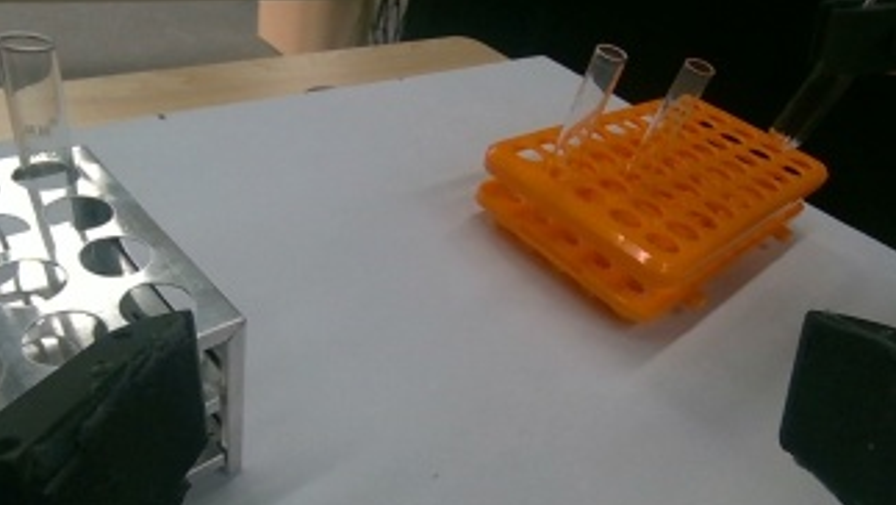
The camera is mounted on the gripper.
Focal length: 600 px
Between the orange plastic rack at pixel (639, 215) and the test tube at pixel (26, 56), the one more in the foreground is the test tube.
At its longest, the test tube at pixel (26, 56) measures roughly 4.1 centimetres.
